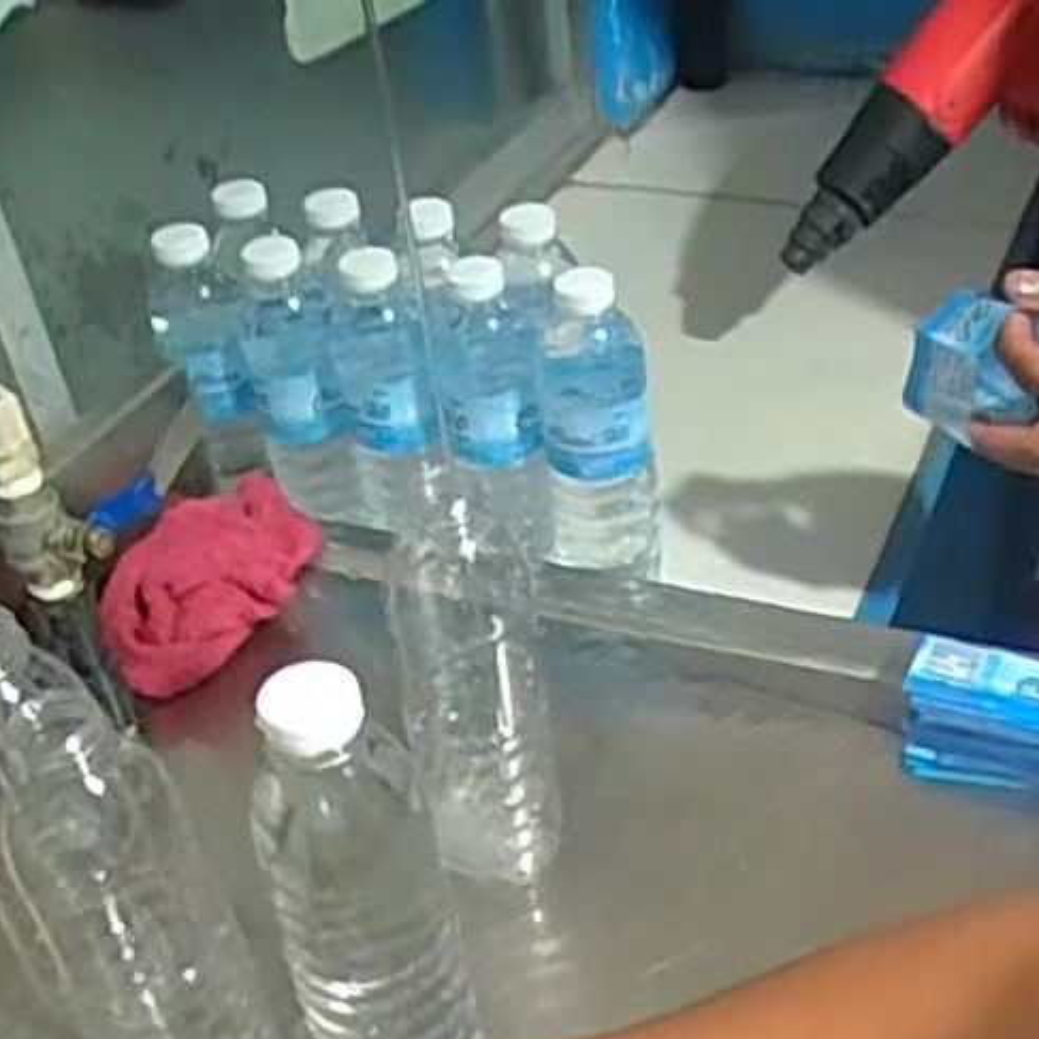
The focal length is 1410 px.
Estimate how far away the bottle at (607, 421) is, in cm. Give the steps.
Endpoints: (584, 266), (609, 573)
Physical size ~ 16.8 cm
Size in pixels = sqrt((609 - 584)**2 + (573 - 266)**2) = 308 px
Distance = focal length * physical size / size in pixels = 1410 * 16.8 / 308 = 76.9 cm
